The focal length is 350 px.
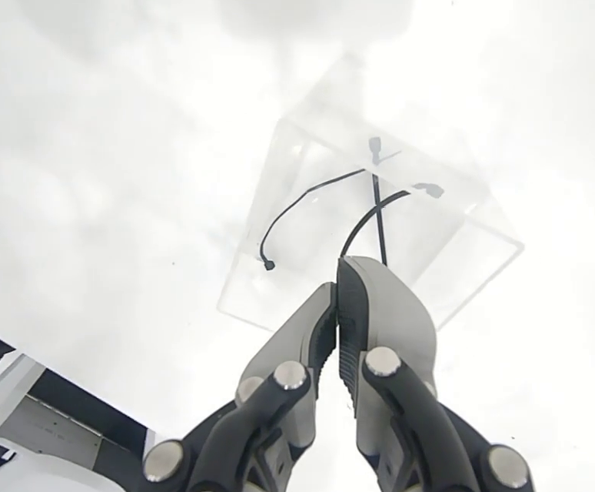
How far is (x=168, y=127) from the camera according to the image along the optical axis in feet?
0.55

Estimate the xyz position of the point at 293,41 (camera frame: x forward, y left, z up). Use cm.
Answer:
(13.6, 0.0, 7.5)

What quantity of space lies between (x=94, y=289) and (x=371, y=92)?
208 millimetres

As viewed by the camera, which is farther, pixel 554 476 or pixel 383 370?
pixel 554 476

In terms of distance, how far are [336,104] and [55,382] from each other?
0.71 m

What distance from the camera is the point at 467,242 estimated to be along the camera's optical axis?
0.525 feet

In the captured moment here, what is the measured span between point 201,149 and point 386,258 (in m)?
0.10

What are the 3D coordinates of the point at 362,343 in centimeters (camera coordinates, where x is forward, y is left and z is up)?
(9.4, -1.9, -2.8)

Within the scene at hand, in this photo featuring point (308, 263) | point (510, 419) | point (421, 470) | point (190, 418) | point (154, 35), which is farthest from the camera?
point (190, 418)

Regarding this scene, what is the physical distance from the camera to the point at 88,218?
20.5 centimetres

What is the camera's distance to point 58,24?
15.4 centimetres

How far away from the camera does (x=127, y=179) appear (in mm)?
186

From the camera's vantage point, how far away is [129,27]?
148mm

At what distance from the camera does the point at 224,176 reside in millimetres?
173

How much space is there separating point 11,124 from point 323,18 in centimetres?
15.4

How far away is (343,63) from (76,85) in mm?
115

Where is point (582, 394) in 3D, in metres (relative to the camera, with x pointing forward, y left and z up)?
(0.193, -0.186, -0.097)

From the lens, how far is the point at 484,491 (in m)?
0.06

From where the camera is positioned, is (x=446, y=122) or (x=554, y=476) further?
(x=554, y=476)

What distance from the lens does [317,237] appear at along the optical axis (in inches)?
7.03

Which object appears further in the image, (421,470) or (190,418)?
(190,418)

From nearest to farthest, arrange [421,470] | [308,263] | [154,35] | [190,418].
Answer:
[421,470]
[154,35]
[308,263]
[190,418]

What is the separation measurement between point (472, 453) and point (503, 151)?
11.9 centimetres
